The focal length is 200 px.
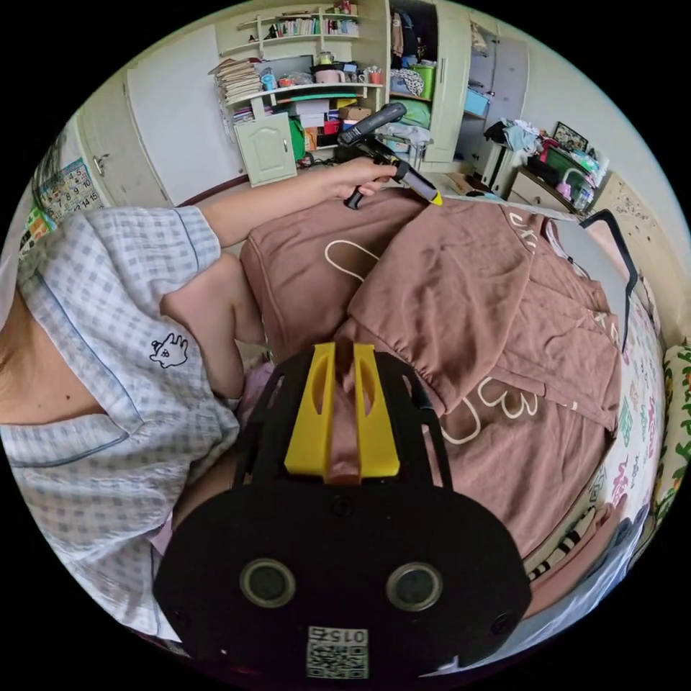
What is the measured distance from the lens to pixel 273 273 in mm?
236

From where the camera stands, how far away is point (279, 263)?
0.242 meters

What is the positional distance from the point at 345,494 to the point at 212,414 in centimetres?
35.0

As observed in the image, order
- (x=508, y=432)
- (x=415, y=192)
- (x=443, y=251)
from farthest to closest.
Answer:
1. (x=415, y=192)
2. (x=443, y=251)
3. (x=508, y=432)

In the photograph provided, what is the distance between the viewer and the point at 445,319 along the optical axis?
0.174 metres

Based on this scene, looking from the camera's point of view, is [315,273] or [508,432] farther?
[315,273]

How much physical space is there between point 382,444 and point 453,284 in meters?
0.195

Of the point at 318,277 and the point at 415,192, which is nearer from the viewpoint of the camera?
the point at 318,277

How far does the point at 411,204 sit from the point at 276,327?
330mm

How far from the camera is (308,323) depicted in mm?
202

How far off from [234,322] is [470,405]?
1.284 feet

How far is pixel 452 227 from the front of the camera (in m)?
0.270

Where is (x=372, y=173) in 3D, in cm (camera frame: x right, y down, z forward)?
(4.2, -27.9, 25.0)

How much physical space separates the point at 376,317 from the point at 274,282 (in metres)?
0.140

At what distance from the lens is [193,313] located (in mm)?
260

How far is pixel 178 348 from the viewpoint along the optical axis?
23.5cm

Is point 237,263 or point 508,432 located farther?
point 237,263

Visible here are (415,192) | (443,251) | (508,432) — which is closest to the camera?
(508,432)

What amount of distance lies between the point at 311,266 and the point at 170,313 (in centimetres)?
23.0

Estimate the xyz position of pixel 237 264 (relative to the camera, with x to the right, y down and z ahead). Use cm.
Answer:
(-18.7, -14.4, 30.0)

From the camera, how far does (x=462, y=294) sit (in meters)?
0.189

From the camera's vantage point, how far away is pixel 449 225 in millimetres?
272

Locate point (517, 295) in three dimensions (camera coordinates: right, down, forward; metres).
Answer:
(0.230, -0.071, 0.206)
